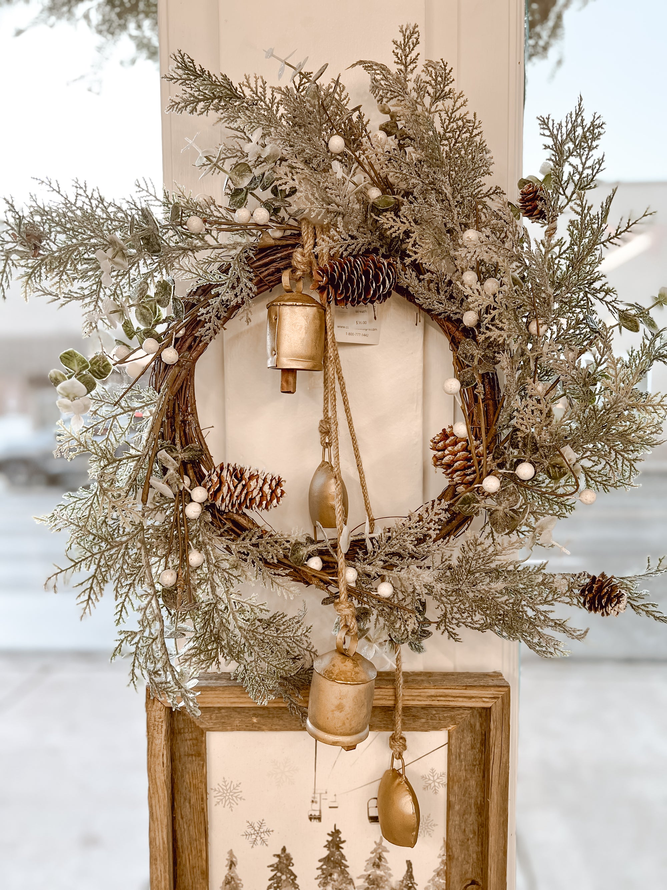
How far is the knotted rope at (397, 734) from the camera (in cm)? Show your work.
Edge pixels: (398, 645), (398, 759)
Actual span ≈ 16.1 cm
Span in the image = 759 - 645 = 114 px
Focal length ≈ 580 px
Depth = focal length * actual span / span in the image = 580 * 16.1 / 114 = 81.9 cm
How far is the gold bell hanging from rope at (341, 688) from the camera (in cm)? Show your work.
Edge pixels: (346, 627), (330, 744)
Actual span ≈ 14.2 cm
Span in the image = sqrt((346 - 330)^2 + (744 - 627)^2) = 118 px
Depth = focal length * actual span / span in the image = 580 * 14.2 / 118 = 69.8 cm
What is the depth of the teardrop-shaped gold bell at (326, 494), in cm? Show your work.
Edge pixels: (324, 460), (326, 528)
Actual span ≈ 8.8 cm
Span in the image = sqrt((326 - 324)^2 + (528 - 460)^2) = 68 px
Depth = focal length * actual span / span in the image = 580 * 8.8 / 68 = 75.1 cm
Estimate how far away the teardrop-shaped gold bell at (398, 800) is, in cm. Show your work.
Edge pixels: (392, 754), (405, 846)
Actual span ≈ 12.8 cm
Span in the image = sqrt((405 - 392)^2 + (846 - 754)^2) = 93 px
Depth = focal length * actual span / span in the image = 580 * 12.8 / 93 = 79.8 cm
